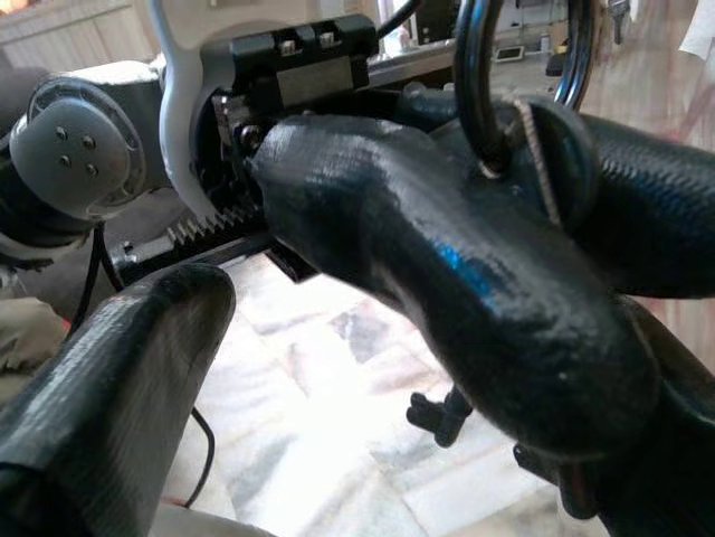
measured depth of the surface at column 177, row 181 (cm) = 13
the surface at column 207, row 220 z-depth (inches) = 4
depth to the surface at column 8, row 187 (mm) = 200
